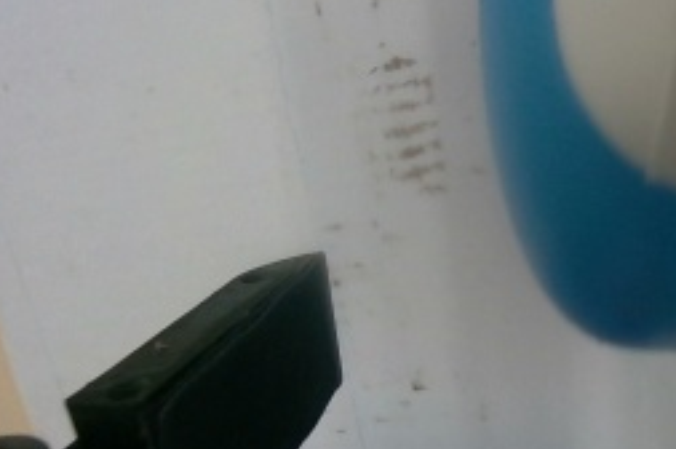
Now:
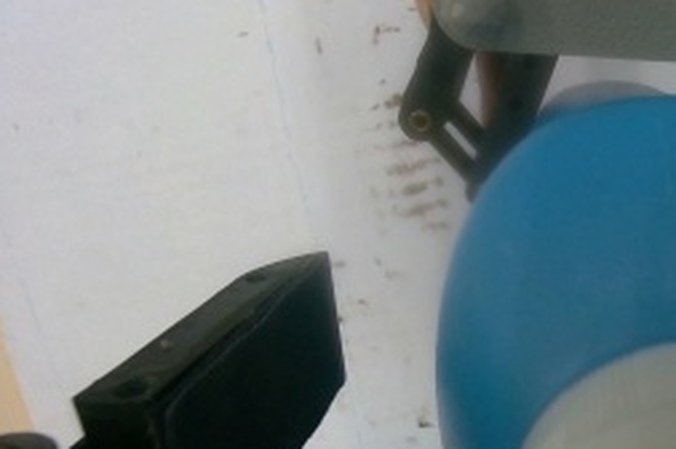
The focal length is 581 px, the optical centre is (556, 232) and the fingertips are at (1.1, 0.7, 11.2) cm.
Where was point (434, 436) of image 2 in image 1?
[429, 400]
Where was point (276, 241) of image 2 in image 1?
[272, 204]
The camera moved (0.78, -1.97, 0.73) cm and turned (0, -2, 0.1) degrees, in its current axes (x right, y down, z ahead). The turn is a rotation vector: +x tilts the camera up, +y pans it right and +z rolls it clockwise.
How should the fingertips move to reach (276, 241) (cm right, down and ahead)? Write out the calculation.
Same point in image 1: (272, 204)
Lens distortion: small
Corrected for the turn = (272, 204) rotated by (0, 2, -0.1) degrees = (297, 205)
Parallax in y = 205 - 241 = -36 px
Pixels from centre = 205 - 232 = -27 px
Depth = (focal length * move down - pixels from centre * move ahead) / parallax = (581 * (-1.97) - (-27) * 0.73) / (-36) = (-1144.57 - (-19.71)) / (-36) = -1124.86 / (-36) = 31.2 cm
Right of the camera = (x - centre x) * depth / focal length = (276 - 556) * 31.2 / 581 = -15.0 cm
Down from the camera = (y - centre y) * depth / focal length = (241 - 232) * 31.2 / 581 = 0.5 cm
Offset = (right, down, depth) - fingertips = (-15.0, 0.5, 31.2) - (1.1, 0.7, 11.2) = (-16.1, -0.2, 20.0) cm
Between the fingers? no
